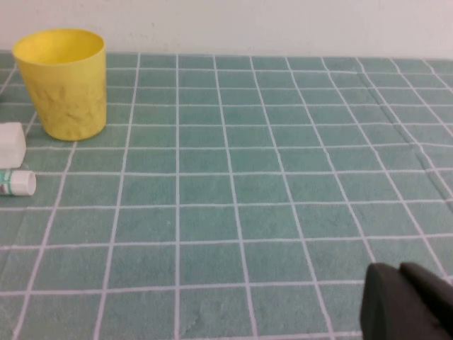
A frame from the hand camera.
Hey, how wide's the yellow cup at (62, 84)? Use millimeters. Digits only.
70
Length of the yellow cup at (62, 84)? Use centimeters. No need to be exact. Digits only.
11
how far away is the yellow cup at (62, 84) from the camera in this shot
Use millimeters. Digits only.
369
